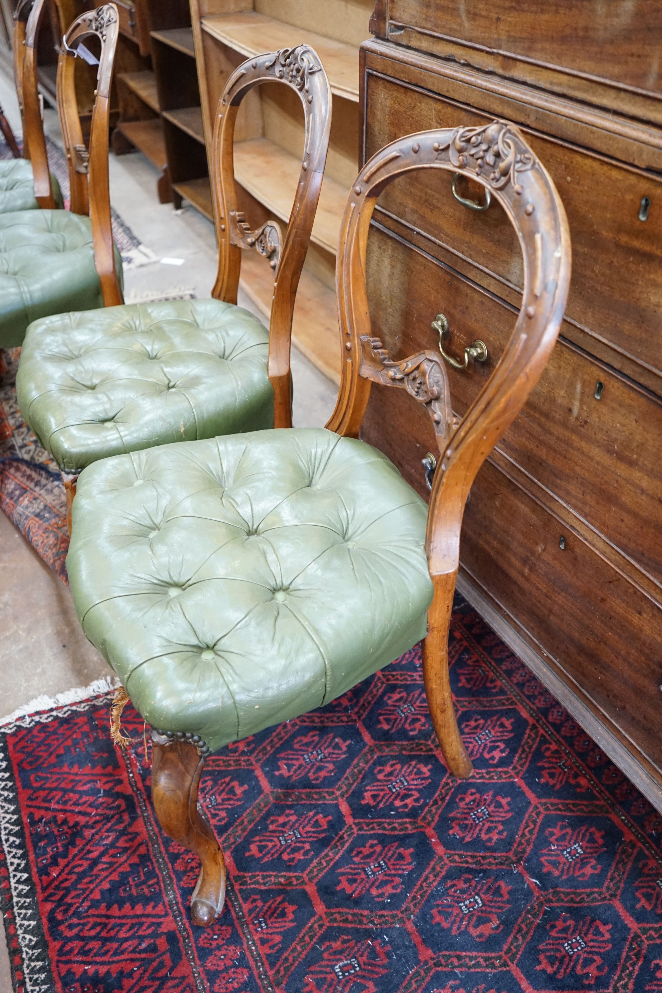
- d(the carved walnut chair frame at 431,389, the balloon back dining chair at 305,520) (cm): 18.9
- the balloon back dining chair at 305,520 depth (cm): 111.5
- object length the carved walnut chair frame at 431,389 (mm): 804
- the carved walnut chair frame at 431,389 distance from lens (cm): 106.6
